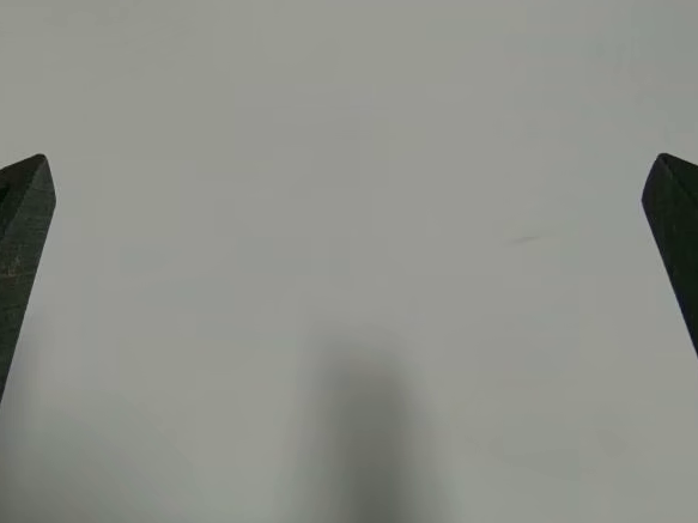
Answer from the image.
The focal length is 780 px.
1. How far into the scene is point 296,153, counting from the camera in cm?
27 centimetres
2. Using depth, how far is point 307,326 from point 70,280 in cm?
7 centimetres
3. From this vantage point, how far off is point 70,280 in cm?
22 centimetres
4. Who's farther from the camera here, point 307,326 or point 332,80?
point 332,80
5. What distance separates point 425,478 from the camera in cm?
20 centimetres
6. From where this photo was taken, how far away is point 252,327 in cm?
22 centimetres
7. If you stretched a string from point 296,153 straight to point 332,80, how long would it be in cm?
5 centimetres
